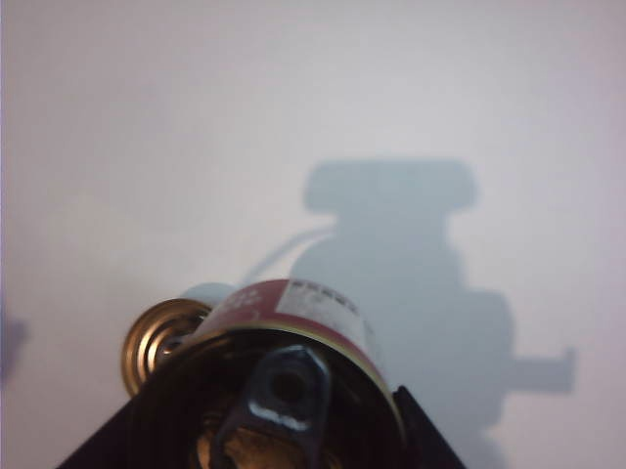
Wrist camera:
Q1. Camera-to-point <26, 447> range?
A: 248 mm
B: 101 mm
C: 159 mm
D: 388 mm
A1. A

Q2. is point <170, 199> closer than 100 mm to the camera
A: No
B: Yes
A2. A

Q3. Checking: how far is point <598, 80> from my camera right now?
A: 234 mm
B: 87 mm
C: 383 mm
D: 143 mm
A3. A

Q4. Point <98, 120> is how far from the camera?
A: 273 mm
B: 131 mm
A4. A

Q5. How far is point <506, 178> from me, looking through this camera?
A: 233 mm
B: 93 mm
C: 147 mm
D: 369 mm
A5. A

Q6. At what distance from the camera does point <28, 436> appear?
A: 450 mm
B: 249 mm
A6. B

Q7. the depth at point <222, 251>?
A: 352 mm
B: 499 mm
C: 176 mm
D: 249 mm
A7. D

